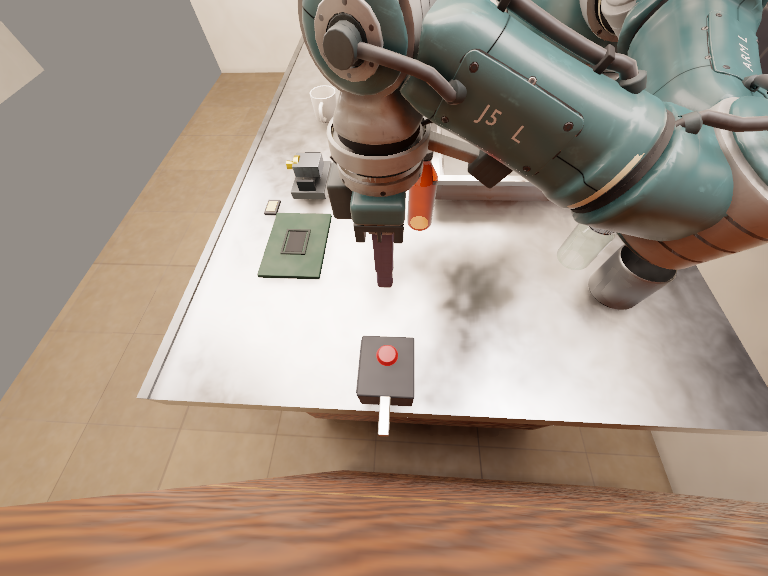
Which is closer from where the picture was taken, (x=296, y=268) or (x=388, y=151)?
(x=388, y=151)

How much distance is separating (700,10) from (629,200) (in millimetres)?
199

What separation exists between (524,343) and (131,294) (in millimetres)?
2112

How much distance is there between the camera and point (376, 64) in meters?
0.138

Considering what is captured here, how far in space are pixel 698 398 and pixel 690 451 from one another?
3.174 feet

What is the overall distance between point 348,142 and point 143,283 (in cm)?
213.9

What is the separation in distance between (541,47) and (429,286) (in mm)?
518

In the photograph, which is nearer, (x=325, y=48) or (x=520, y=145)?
(x=325, y=48)

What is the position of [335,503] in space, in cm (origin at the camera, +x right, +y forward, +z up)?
(-4.2, 26.0, -18.9)

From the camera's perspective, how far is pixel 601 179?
0.480 feet

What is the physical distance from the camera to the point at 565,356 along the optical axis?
1.818ft

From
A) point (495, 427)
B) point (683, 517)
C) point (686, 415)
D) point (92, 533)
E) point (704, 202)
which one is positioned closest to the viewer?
point (92, 533)

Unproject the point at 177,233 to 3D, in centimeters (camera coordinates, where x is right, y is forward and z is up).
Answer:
(-137.7, 198.0, 36.3)

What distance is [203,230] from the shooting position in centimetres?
198.6

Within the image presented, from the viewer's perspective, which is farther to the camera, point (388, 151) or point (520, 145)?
point (388, 151)

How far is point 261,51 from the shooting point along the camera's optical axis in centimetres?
293.6

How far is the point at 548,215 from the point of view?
0.734 m

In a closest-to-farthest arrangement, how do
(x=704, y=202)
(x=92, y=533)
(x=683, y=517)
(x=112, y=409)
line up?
(x=92, y=533), (x=704, y=202), (x=683, y=517), (x=112, y=409)

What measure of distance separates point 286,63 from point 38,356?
3124 mm

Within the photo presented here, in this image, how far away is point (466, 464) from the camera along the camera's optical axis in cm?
125.7

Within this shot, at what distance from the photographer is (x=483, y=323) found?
59.3 cm

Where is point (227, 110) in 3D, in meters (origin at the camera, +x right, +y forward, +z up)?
(-1.444, 2.740, 1.638)

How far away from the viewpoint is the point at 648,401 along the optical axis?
510mm
